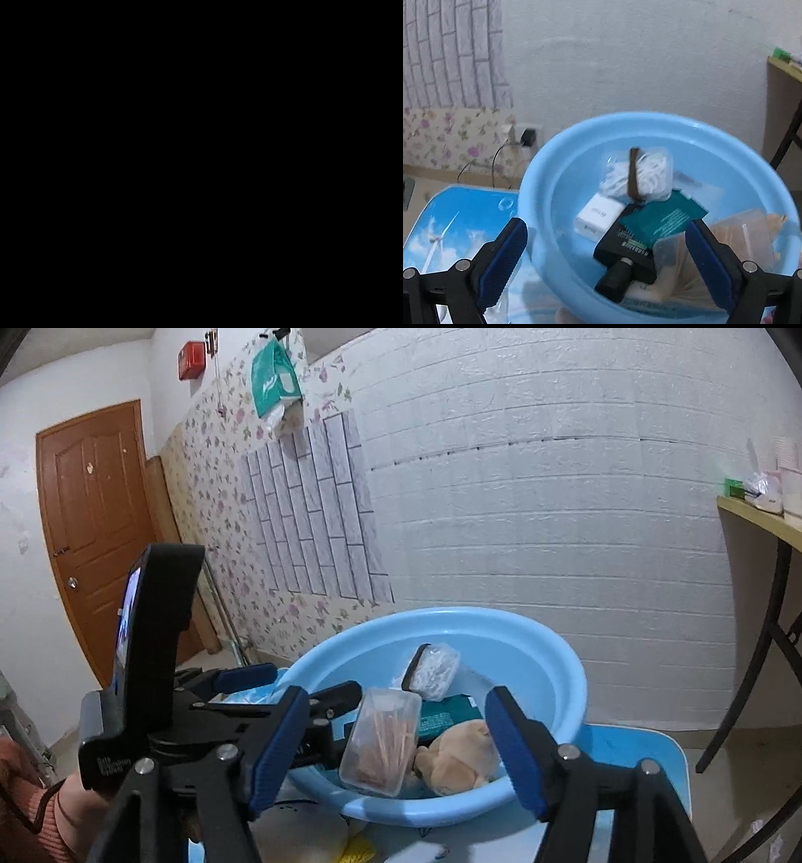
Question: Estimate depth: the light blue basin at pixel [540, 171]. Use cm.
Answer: 17.8

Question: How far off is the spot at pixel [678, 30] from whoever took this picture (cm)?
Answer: 52.3

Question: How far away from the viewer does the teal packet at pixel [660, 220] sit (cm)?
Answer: 19.9

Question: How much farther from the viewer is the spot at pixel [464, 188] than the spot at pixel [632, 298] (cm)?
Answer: 13.2

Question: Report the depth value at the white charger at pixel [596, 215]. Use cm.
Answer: 21.8

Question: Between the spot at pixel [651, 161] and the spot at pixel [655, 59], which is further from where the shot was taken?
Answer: spot at pixel [655, 59]

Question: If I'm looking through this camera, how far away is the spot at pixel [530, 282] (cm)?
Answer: 18.4

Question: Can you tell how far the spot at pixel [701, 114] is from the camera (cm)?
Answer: 69.8

